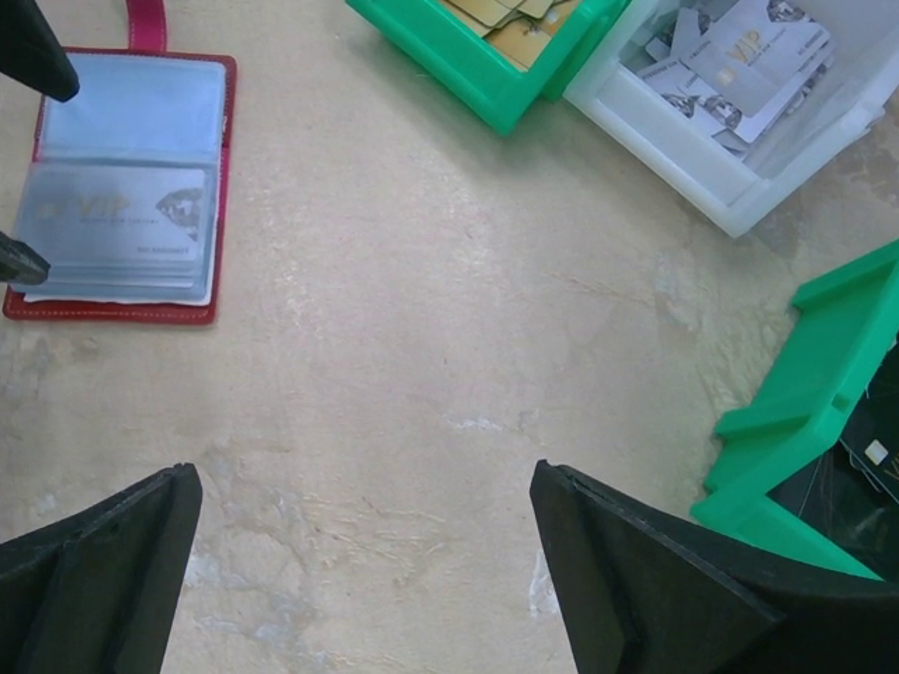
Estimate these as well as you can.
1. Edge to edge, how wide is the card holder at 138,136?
9.9 centimetres
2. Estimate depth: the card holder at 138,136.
32.3 centimetres
